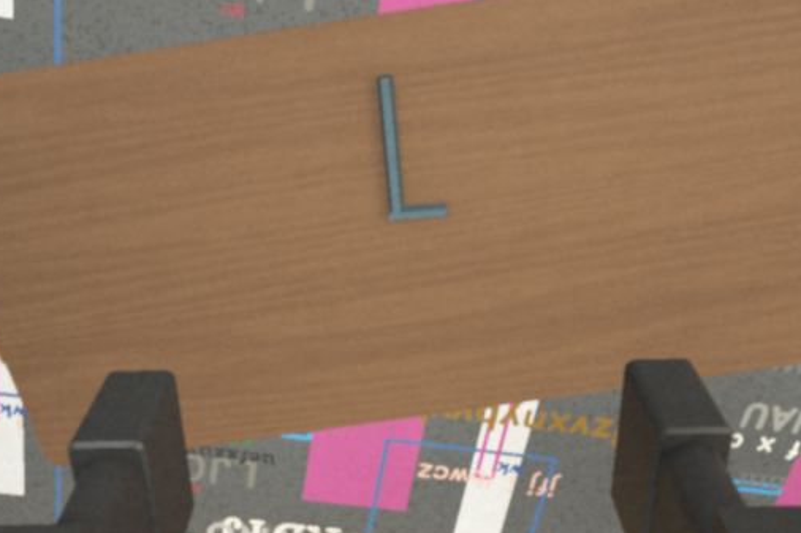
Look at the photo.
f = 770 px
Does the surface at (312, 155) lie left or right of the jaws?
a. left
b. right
a. left
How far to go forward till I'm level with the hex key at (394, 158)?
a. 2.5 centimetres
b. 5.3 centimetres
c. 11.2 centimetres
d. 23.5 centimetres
d. 23.5 centimetres
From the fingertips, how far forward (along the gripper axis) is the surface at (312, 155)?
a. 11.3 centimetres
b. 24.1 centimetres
b. 24.1 centimetres
